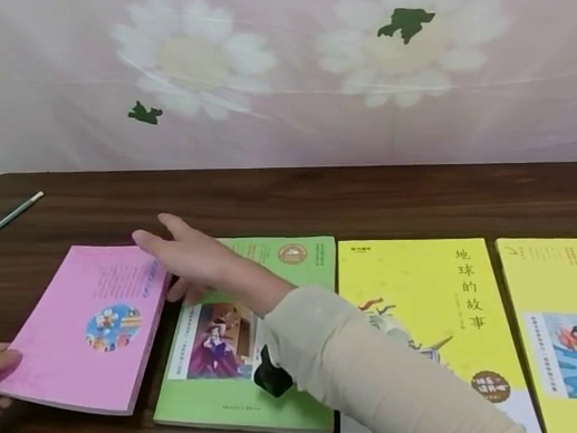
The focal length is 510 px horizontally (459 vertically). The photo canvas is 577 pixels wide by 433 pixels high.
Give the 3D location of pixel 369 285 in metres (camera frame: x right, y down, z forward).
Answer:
(0.088, 0.084, 0.575)

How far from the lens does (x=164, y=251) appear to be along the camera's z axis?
479 mm

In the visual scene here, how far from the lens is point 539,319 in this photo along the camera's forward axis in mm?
529

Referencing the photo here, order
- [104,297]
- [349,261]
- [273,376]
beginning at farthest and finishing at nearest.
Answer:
[349,261] → [104,297] → [273,376]

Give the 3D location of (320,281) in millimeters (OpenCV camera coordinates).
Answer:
(34, 79, 574)

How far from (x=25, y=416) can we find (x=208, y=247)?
25.7 cm

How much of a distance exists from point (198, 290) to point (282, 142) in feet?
0.822

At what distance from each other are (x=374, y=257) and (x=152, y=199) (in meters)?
0.329

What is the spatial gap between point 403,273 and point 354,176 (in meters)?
0.209

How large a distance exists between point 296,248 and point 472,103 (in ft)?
0.896

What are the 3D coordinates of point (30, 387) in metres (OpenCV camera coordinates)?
(-0.234, 0.172, 0.461)

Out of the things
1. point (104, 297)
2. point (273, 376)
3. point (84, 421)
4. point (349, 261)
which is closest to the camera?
point (273, 376)

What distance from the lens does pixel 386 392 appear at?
1.167ft

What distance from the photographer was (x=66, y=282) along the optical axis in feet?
1.831

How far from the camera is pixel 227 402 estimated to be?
48.5 centimetres

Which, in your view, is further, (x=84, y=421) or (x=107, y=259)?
(x=107, y=259)

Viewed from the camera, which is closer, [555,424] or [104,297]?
[555,424]

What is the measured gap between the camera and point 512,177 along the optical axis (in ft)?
2.300

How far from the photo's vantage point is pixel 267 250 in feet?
1.992

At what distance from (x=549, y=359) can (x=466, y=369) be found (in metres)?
0.075

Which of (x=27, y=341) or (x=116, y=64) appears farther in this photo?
(x=116, y=64)

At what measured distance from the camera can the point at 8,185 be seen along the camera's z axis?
77.0 centimetres

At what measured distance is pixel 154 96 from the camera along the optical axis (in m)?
0.623
